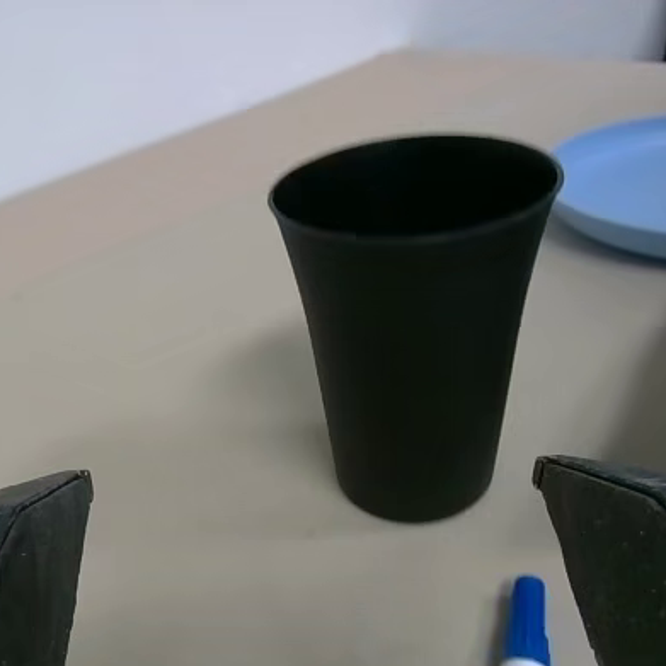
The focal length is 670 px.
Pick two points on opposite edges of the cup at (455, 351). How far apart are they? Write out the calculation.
Physical size ≈ 11.7 cm
Endpoints: (402, 139), (488, 484)
Size in pixels = sqrt((488 - 402)^2 + (484 - 139)^2) = 356 px
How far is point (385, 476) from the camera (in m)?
0.215
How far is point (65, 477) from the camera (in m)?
0.098
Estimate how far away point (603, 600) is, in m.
0.086
